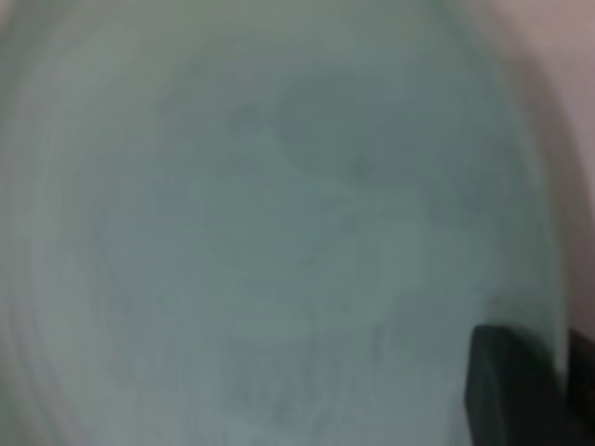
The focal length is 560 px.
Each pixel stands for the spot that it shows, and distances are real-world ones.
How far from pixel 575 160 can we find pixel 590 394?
4.6 centimetres

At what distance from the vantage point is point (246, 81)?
0.148 m

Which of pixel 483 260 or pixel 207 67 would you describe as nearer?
pixel 483 260

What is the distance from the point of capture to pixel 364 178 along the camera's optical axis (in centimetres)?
13.5

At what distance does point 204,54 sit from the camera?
0.507ft

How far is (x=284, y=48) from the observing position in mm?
143

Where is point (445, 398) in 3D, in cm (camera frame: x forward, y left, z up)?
(12.8, -3.4, -3.8)

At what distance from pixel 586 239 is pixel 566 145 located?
1.9 centimetres

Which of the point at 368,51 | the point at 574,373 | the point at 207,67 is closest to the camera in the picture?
the point at 574,373

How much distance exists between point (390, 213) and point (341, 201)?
0.041ft

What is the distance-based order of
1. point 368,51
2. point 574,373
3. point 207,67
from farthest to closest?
point 207,67, point 368,51, point 574,373

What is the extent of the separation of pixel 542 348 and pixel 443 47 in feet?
0.222

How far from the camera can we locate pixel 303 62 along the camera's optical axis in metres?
0.140

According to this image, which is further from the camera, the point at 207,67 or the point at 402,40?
the point at 207,67

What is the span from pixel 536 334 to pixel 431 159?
1.70 inches

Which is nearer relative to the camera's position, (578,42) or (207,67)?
(578,42)

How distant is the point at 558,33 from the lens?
12.0 centimetres

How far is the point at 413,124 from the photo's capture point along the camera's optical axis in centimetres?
12.9

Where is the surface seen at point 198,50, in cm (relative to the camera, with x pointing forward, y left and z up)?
(15.5, 2.6, 4.9)

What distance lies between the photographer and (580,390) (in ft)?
0.358

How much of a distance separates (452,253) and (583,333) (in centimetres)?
3.0

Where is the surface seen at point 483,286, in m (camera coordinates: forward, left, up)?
(0.123, -0.041, -0.013)

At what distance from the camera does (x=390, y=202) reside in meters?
0.132
